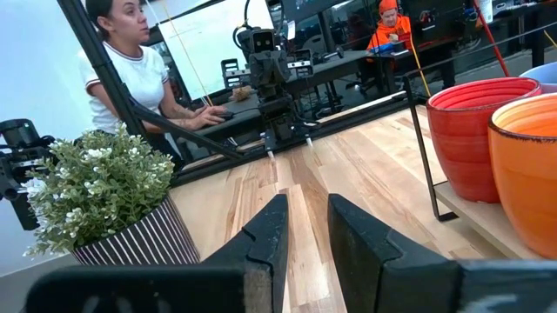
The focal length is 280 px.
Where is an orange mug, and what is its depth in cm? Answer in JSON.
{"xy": [523, 123], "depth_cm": 20.9}
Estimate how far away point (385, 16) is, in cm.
225.7
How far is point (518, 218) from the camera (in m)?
0.202
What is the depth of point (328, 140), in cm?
72.6
